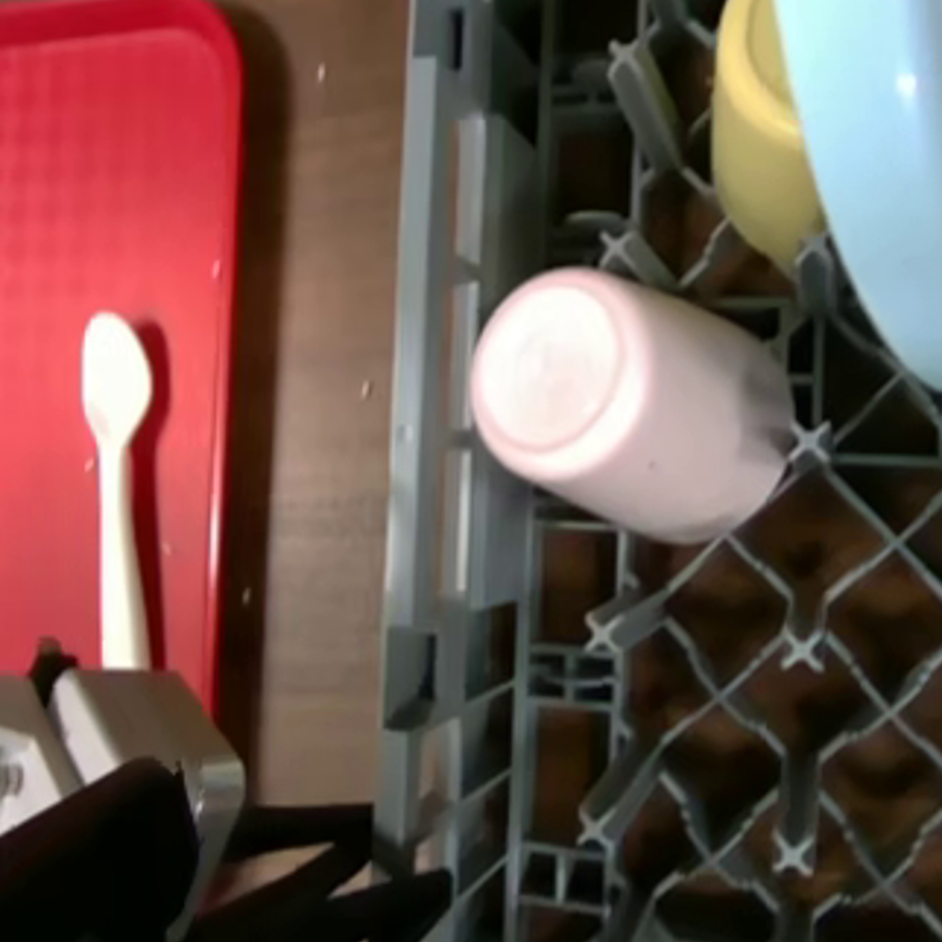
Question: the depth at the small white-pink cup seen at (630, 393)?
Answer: It's roughly 23.7 centimeters from the lens.

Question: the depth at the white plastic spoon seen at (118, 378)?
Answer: It's roughly 39.7 centimeters from the lens.

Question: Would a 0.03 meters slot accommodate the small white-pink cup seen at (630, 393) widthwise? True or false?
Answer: false

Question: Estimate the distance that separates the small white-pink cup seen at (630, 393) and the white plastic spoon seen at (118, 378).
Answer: Straight line: 26.0 centimeters.

